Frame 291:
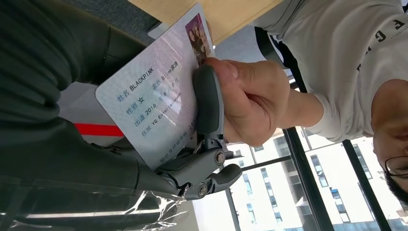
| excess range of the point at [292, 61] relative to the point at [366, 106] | 400 mm |
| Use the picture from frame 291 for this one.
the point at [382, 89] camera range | 585 mm |
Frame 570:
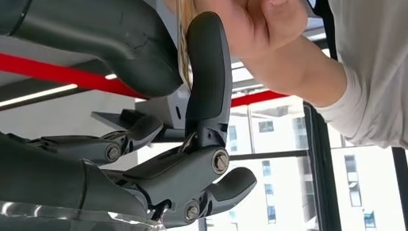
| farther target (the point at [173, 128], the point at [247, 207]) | the point at [247, 207] |
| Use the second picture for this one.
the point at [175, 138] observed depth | 1189 mm |
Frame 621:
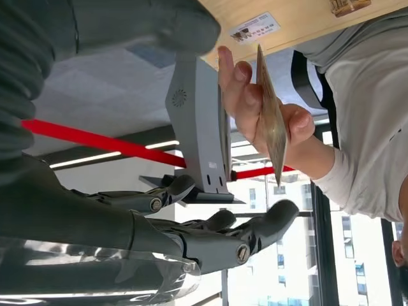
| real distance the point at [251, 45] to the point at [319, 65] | 427 mm |
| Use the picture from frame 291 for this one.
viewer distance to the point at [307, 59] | 768 mm |
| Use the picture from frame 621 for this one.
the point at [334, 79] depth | 820 mm |
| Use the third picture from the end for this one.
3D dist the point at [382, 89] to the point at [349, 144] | 2836 mm |
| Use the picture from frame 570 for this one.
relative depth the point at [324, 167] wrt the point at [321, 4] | 2318 mm |
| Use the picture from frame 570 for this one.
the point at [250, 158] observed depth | 3857 mm |
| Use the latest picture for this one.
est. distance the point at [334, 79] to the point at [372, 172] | 322 mm |
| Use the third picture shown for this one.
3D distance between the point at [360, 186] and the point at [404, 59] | 331 mm |
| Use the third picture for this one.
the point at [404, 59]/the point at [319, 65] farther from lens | the point at [319, 65] |
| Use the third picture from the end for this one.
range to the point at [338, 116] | 662 mm |
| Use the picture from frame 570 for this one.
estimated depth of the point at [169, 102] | 1217 mm |
